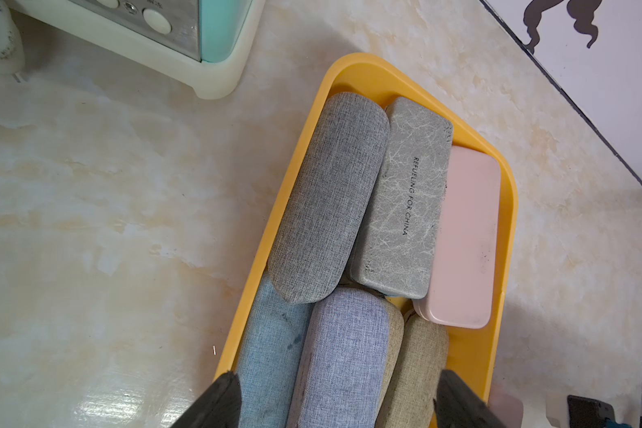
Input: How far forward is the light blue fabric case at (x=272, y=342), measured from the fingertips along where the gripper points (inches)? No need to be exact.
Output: 4 in
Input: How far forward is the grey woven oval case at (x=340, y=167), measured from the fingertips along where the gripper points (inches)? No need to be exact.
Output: 5 in
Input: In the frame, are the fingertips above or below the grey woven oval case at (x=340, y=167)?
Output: below
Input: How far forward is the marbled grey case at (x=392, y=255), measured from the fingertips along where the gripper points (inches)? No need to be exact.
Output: 5 in
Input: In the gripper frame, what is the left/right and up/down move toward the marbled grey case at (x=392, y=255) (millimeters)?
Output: 48 mm to the right, then 25 mm down
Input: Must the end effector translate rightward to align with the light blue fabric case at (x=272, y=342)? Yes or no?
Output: no
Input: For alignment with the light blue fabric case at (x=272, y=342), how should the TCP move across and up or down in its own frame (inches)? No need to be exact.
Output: 2 in to the left, then 3 in down
